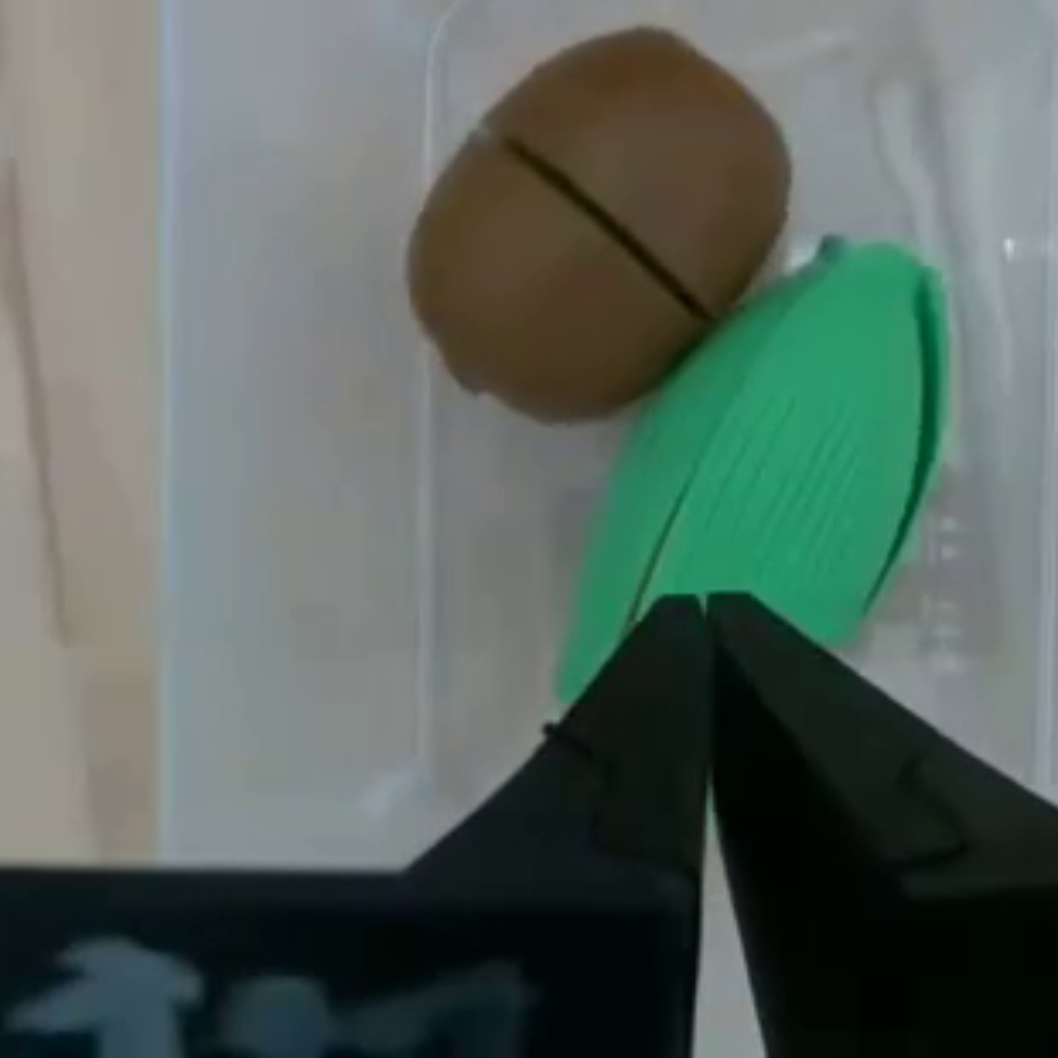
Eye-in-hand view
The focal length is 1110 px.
gripper aperture needed for the brown kiwi, in metres? Just the number. 0.066
Distance of the brown kiwi from the lens, in metres? Just the number. 0.171
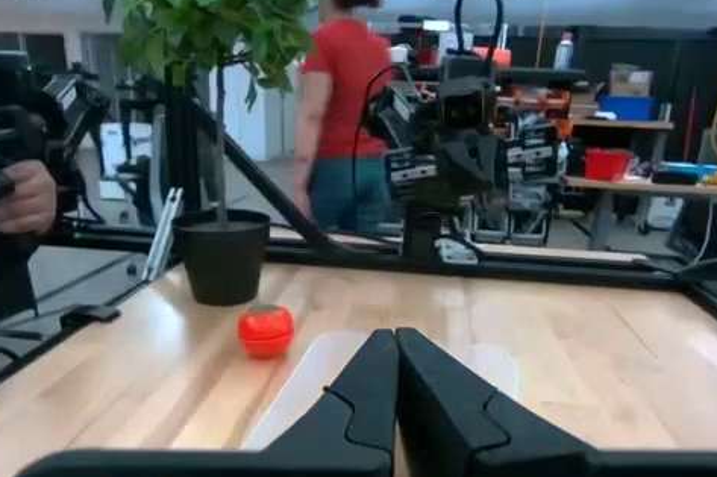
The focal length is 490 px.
gripper aperture needed for the small red tomato-like ball, in metres? Just the number. 0.052
Distance of the small red tomato-like ball from the lens, in metres? Just the number. 0.464
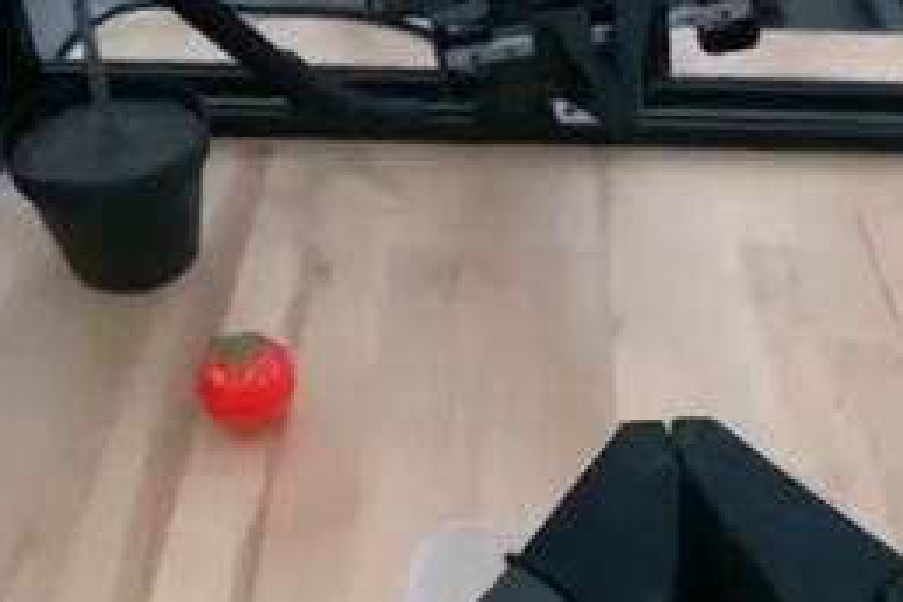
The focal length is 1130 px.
Distance of the small red tomato-like ball from the lens, in metres? Just the number. 0.600
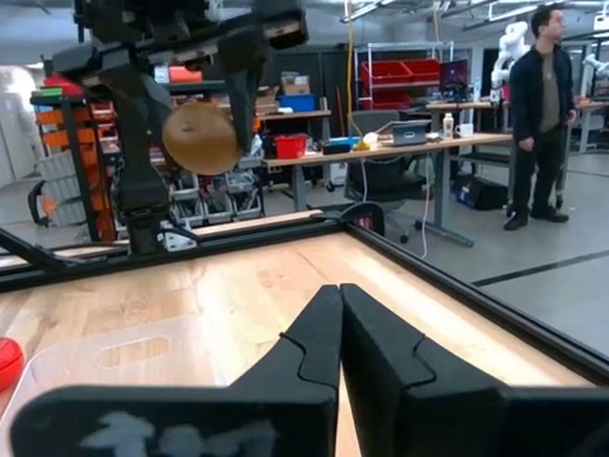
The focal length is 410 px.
Distance of the brown kiwi from the lens, in metres? Just the number. 0.294
